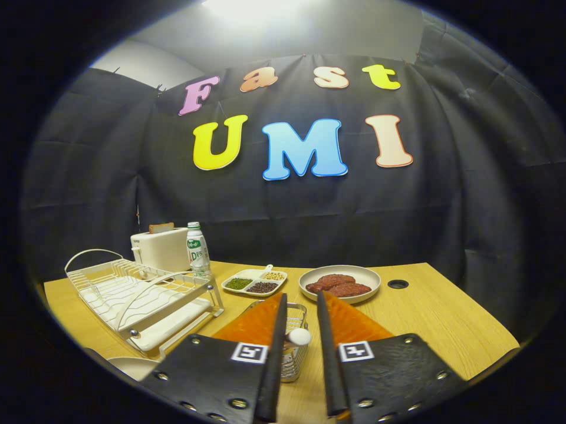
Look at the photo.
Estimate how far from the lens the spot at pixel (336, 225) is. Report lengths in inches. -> Around 29.0 inches.
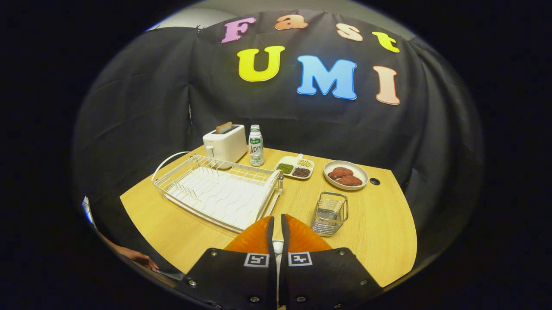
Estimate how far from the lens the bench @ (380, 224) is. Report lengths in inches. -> Around 12.2 inches.
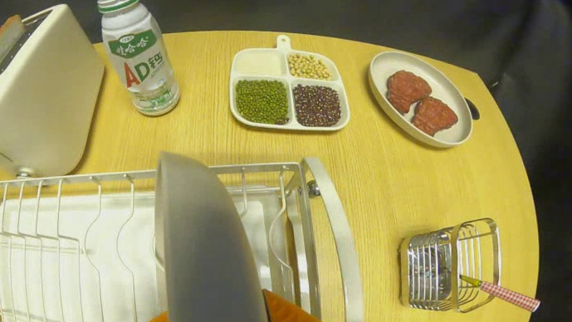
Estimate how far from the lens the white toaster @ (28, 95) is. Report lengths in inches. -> Around 6.0 inches.
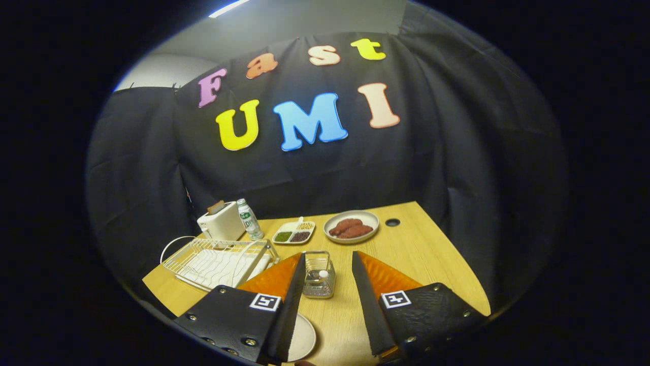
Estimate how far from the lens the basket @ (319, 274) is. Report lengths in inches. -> Around 11.4 inches.
